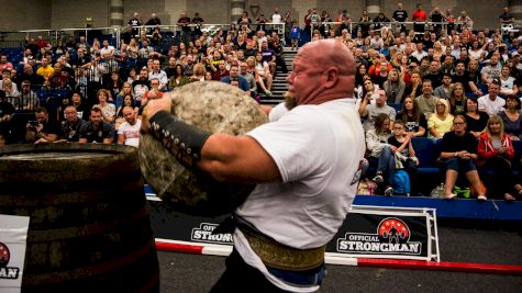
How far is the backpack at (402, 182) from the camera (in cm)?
629.7
